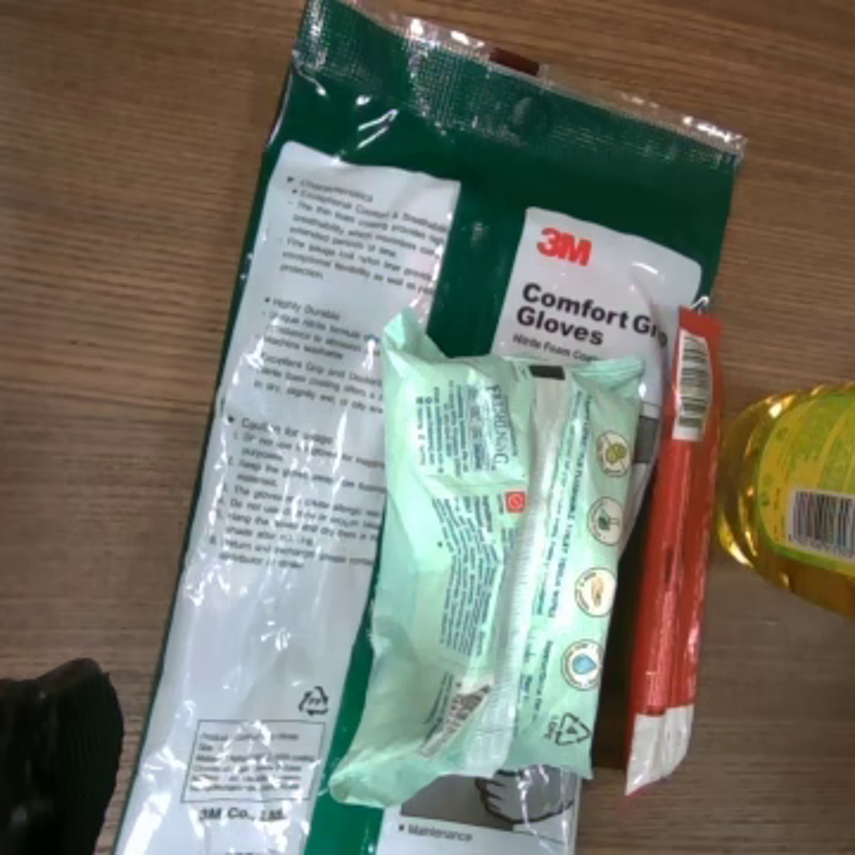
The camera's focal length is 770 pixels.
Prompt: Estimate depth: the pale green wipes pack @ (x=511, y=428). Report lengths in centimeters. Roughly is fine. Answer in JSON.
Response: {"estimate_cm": 19}

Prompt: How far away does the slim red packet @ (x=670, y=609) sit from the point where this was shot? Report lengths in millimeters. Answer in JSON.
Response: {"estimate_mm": 230}

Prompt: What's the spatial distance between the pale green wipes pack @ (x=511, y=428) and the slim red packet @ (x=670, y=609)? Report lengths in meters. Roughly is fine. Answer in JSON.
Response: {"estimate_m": 0.08}

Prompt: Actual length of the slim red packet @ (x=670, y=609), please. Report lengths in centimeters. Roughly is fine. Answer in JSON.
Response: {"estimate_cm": 14}

